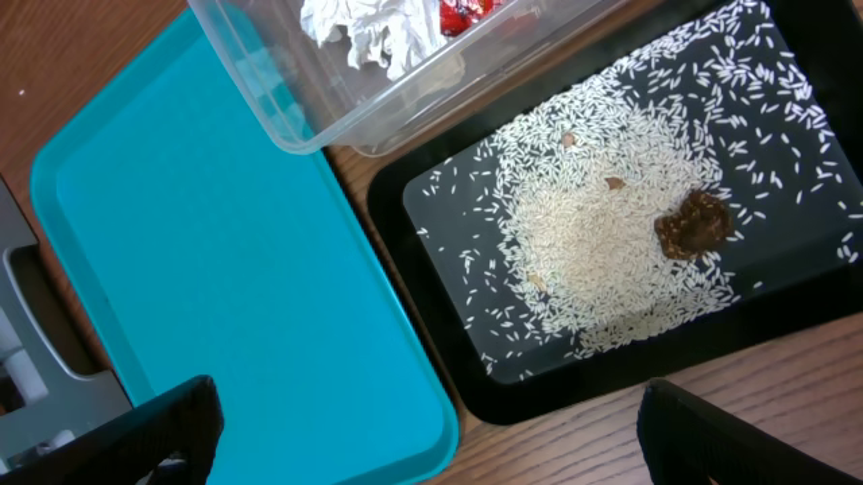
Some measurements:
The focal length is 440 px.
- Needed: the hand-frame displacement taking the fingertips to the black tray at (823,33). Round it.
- 8 inches right, 3 inches up, 8 inches forward
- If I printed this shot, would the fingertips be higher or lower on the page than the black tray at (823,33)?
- lower
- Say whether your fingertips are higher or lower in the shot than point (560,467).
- higher
